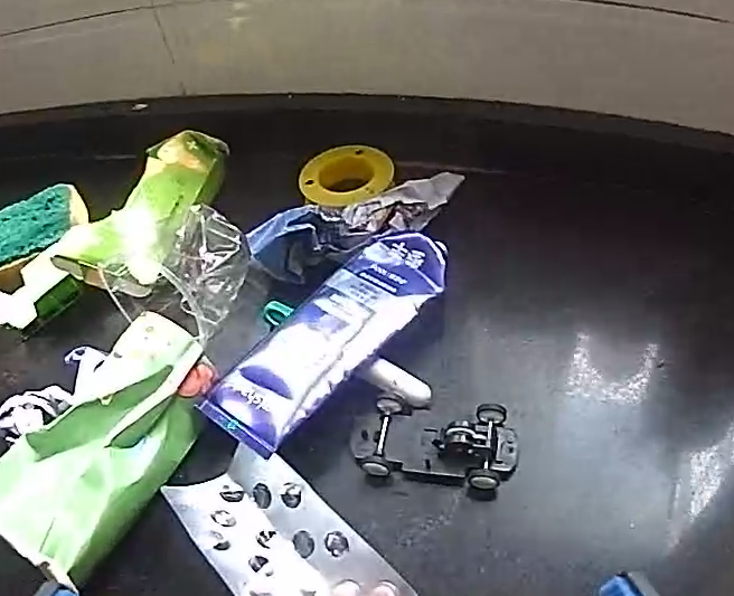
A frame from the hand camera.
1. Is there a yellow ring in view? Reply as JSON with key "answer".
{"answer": "yes"}
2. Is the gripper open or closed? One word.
Open
3. Say the depth of the blue pouch at x=331, y=341.
31.8 cm.
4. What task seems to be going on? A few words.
Picking up or sorting trash
